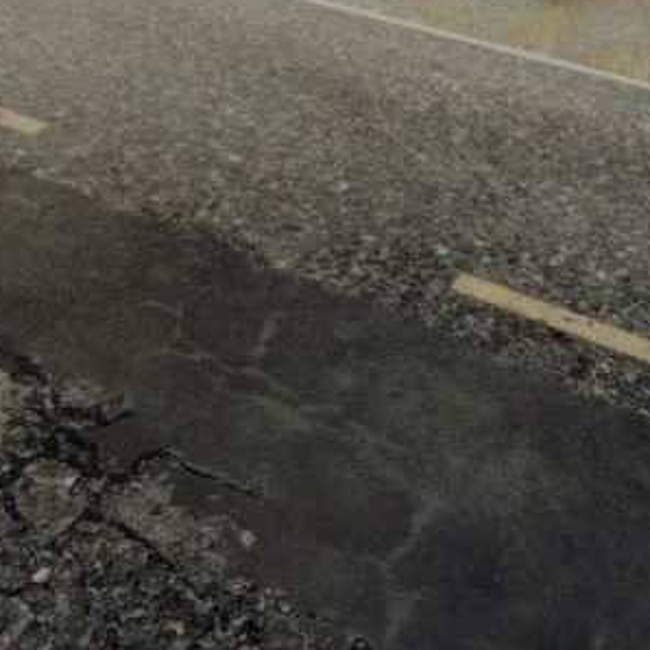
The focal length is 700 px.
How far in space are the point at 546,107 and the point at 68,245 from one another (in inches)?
160

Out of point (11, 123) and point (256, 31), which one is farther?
point (256, 31)

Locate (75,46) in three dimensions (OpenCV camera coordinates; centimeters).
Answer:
(-227, -260, 662)

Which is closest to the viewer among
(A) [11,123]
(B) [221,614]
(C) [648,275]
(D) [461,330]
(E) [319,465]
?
(B) [221,614]

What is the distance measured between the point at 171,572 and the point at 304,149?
3.32 m

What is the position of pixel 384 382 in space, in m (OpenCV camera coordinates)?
(0.35, 0.30, 3.81)

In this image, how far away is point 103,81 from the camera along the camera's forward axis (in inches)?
242

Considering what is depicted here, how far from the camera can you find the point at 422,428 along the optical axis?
3.60 metres

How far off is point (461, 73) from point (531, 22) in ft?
6.02

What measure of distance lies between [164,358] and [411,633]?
6.40 feet

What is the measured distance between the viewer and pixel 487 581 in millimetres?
3065

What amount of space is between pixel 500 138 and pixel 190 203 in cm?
253

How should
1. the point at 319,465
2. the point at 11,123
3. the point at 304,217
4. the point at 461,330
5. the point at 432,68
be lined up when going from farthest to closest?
the point at 432,68 → the point at 11,123 → the point at 304,217 → the point at 461,330 → the point at 319,465

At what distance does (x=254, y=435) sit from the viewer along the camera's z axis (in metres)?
3.63

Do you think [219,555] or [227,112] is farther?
[227,112]

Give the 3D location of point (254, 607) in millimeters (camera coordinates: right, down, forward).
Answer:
(-276, 1180, 3076)

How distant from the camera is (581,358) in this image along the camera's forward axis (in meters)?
3.86

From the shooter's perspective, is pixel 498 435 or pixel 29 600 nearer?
pixel 29 600

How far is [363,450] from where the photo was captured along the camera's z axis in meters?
3.53

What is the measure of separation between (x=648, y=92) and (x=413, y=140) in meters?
2.57

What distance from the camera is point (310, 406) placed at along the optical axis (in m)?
3.73

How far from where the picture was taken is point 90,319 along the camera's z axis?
13.8 ft

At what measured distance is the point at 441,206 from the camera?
4.87 metres
